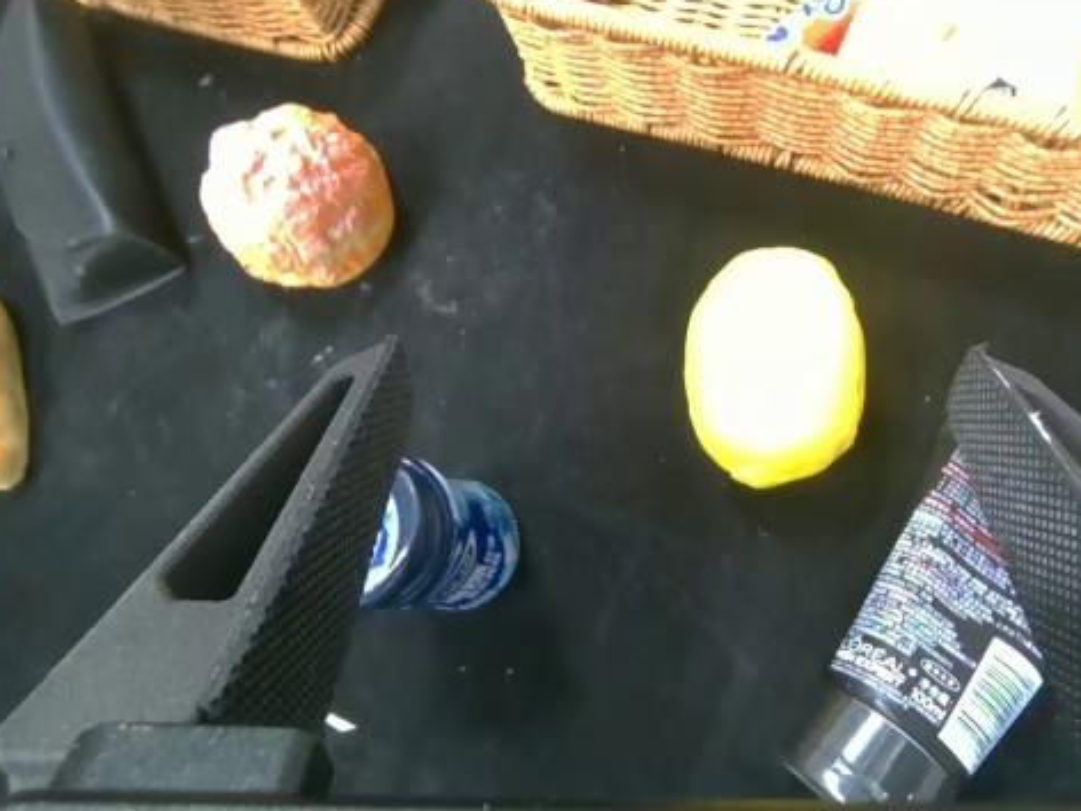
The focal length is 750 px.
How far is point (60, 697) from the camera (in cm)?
6.8
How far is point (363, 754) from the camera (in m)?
0.28
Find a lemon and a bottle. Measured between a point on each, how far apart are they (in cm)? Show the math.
Lemon: pixel (775, 333), depth ≈ 23.2 cm
Bottle: pixel (443, 557), depth ≈ 22.4 cm
Gap in the image plane ≈ 12.2 cm
Depth gap = 23.2 - 22.4 = 0.8 cm
Total distance = √(gap in the image plane² + depth gap²) = √(12.2² + 0.8²) = 12.2 cm
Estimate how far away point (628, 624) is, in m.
0.27
